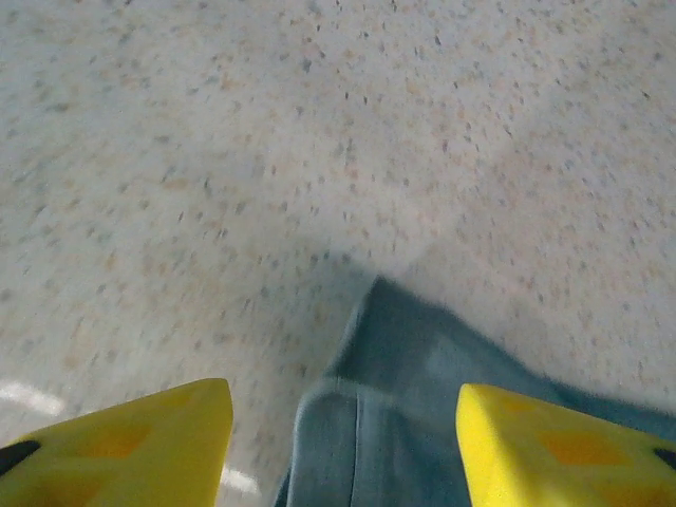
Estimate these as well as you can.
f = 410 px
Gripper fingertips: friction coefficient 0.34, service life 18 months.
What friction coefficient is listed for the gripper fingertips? The listed friction coefficient is 0.34.
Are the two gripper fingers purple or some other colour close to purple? Yellow
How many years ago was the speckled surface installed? The photo can't show how old the speckled surface is.
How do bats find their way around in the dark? Most bats make high-pitched calls and listen for the echoes.
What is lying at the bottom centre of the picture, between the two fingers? A folded grey-blue cloth
Measure how far pixel column 521, row 154 and the point near column 424, row 412 are from each other. The direct distance between pixel column 521, row 154 and the point near column 424, row 412 works out to 0.113 m.
